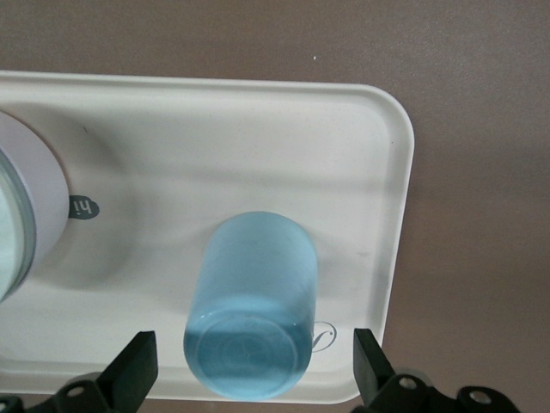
- If you covered the half of the photo that does show the part of the white bowl at x=33, y=184, which half would stay visible, left or right?
- Right
- If only the left half of the picture were blacked out, would the white bowl at x=33, y=184 be mostly blacked out too?
- Yes
- If someone looks at a mirrored copy of this photo, which side, right or left, should they search for the tray at x=165, y=157?
- Right
